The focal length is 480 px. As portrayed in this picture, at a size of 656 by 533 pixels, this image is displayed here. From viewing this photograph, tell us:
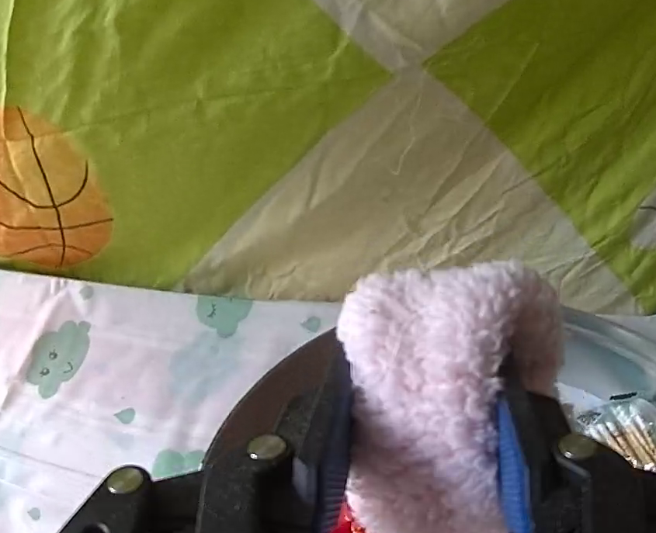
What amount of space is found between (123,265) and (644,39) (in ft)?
1.26

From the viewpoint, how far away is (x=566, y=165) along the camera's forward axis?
274 millimetres

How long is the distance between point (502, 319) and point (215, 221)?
23.6cm

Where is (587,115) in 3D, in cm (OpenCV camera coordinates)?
(15.8, -9.4, 25.2)

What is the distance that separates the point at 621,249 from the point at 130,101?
342 millimetres

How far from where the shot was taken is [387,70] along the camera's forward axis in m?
0.23

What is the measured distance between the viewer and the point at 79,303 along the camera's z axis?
32.3cm

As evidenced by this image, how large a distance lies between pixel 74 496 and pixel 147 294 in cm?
16.0

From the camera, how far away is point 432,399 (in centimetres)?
9.4

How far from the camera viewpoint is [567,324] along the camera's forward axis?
0.25 meters

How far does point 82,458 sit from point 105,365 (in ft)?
0.23

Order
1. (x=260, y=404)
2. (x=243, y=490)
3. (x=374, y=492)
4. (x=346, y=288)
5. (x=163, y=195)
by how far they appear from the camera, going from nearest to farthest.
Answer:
(x=243, y=490)
(x=374, y=492)
(x=260, y=404)
(x=163, y=195)
(x=346, y=288)

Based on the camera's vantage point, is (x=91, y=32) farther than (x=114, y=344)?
No

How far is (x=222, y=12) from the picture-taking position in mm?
202

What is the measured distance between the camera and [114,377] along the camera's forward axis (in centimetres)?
27.9

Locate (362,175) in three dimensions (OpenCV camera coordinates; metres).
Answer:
(0.020, -0.055, 0.282)

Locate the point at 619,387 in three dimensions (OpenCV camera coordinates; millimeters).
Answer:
(174, 78, 244)

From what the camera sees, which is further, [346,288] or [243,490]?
[346,288]

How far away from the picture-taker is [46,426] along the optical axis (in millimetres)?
242

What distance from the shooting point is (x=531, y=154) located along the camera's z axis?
0.894 ft

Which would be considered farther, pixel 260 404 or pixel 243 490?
pixel 260 404

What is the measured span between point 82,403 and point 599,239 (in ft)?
1.21

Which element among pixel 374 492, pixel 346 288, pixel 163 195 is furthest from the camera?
pixel 346 288
